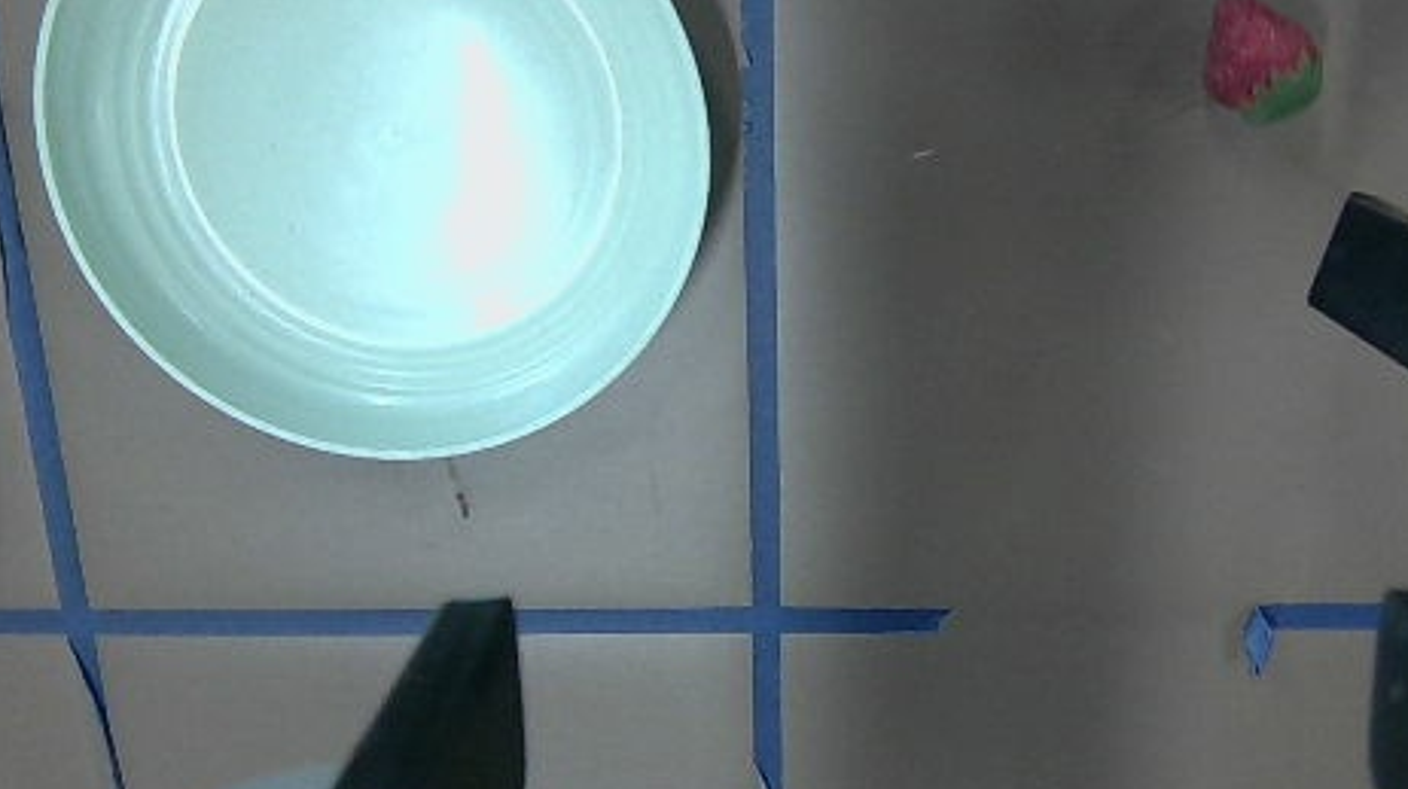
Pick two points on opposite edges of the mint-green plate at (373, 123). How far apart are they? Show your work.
Physical size ≈ 19.5 cm
Edge pixels: (38, 124), (705, 124)
Apparent size = 705 − 38 = 667 px
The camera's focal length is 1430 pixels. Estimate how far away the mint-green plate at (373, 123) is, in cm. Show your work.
Distance from the camera = focal length × physical size / apparent size = 1430 × 19.5 / 667 = 41.8 cm
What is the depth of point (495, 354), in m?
0.451
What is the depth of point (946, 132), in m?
0.439
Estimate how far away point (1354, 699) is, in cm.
49.6
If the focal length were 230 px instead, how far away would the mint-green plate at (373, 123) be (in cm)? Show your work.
Distance from the camera = focal length × physical size / apparent size = 230 × 19.5 / 667 = 6.7 cm
